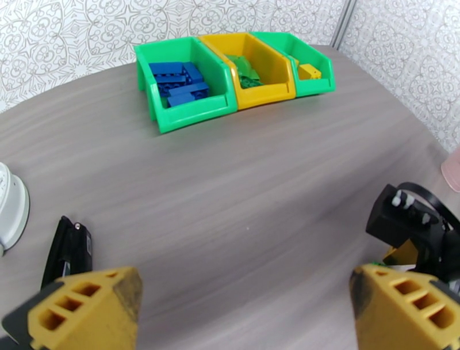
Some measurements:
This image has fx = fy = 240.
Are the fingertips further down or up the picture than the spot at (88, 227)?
In the picture, the fingertips appear further down.
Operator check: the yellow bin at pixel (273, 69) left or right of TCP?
Right, as far as I can tell.
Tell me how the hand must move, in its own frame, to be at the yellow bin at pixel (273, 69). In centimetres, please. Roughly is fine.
The gripper should go 6 centimetres right, 5 centimetres up and 40 centimetres forward.
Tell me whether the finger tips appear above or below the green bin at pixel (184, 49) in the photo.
The finger tips appear below the green bin at pixel (184, 49) in the photo.
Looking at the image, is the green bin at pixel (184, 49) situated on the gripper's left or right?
That's left.
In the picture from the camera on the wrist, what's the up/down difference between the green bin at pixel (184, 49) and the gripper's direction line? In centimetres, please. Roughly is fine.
Target offset 9 centimetres up.
